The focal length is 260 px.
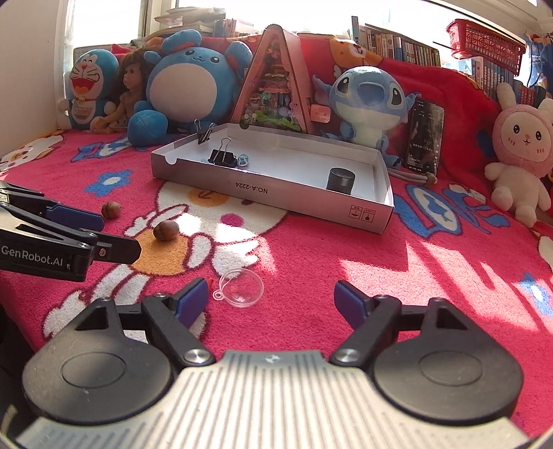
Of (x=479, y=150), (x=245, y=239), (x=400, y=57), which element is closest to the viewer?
(x=245, y=239)

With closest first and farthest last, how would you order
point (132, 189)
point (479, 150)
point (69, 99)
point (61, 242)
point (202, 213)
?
1. point (61, 242)
2. point (202, 213)
3. point (132, 189)
4. point (479, 150)
5. point (69, 99)

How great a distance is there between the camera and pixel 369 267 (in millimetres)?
217

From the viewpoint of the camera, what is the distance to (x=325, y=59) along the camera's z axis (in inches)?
19.05

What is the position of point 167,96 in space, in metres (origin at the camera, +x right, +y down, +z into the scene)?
(-0.215, -0.251, 0.450)

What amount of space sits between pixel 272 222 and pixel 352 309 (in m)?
0.16

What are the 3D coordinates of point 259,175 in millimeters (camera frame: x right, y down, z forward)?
(-15, -48, 270)

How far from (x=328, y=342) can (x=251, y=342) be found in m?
0.05

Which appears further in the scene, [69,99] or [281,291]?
[69,99]

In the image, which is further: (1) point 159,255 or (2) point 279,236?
(2) point 279,236

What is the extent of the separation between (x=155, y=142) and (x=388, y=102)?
428 mm

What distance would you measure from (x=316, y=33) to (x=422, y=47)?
0.26 m

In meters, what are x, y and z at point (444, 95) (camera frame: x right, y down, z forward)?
(0.371, -0.271, 0.421)

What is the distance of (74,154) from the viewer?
39.0 cm

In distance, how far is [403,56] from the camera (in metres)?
0.47

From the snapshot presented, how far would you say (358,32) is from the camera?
18.19 inches

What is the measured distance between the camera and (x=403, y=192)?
0.35 meters

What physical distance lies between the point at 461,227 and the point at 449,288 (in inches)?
5.66

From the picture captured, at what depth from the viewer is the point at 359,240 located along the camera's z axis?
0.818ft

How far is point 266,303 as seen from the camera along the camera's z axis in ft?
0.58

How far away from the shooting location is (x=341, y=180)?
30.8cm

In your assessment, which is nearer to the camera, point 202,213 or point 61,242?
point 61,242

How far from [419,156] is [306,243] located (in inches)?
15.13
